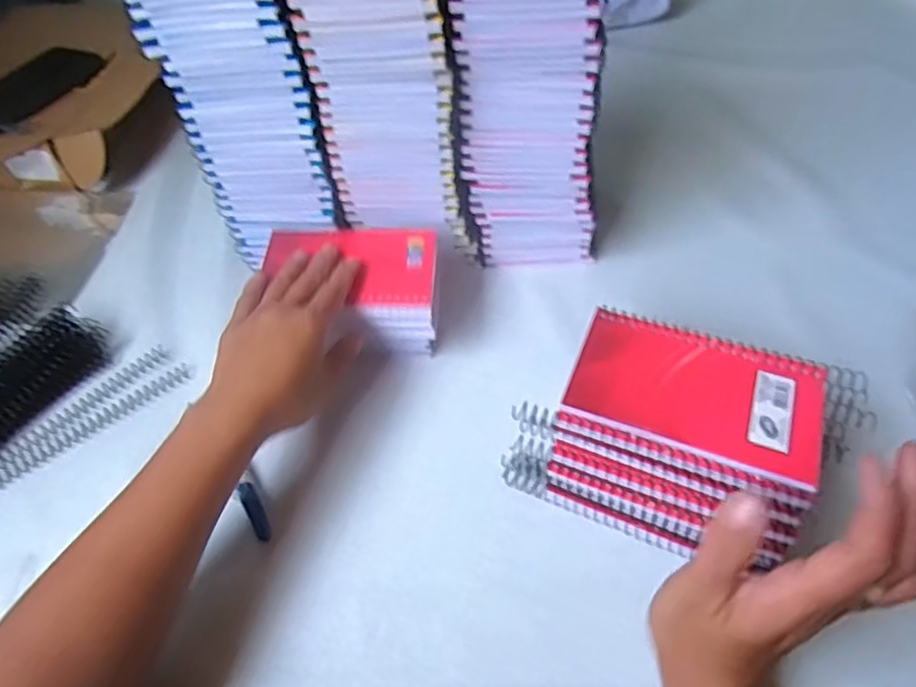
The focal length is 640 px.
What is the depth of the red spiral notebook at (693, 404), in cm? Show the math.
Endpoints: (572, 370), (823, 441)
True span ≈ 14.9 cm
Apparent span = √((823 - 572)² + (441 - 370)²) = 261 px
Distance from the camera = focal length × true span / apparent span = 640 × 14.9 / 261 = 36.5 cm
